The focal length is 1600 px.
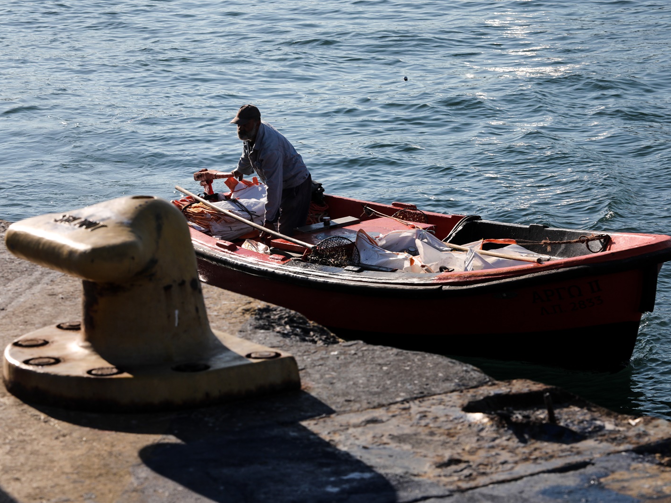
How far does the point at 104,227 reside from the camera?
6801mm

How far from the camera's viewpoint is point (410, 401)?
7.38 meters

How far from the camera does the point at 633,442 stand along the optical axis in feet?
22.1

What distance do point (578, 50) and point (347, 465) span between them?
3192 cm

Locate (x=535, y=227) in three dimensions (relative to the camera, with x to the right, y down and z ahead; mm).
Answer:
(1871, -225, 14944)

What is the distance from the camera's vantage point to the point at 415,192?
23.8 metres

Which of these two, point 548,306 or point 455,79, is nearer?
point 548,306

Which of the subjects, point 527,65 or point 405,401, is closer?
point 405,401

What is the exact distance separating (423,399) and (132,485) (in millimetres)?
1867

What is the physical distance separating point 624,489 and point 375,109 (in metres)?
25.8

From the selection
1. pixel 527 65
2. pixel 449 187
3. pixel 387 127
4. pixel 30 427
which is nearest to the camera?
pixel 30 427

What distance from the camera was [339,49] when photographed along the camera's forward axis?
39937 mm

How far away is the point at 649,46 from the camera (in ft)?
121

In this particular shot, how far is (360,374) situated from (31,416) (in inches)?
68.3

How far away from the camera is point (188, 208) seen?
1720cm

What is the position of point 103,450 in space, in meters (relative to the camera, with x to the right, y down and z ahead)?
(-0.93, 0.80, 6.44)

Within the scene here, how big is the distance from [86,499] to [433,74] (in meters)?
30.1

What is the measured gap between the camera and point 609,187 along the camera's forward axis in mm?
22467

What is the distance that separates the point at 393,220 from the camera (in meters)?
16.9

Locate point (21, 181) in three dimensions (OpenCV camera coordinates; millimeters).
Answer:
(-5043, -1121, 25705)

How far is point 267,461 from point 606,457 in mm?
1387

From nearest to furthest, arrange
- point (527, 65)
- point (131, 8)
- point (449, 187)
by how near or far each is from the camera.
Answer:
point (449, 187) < point (527, 65) < point (131, 8)

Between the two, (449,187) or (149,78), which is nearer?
(449,187)
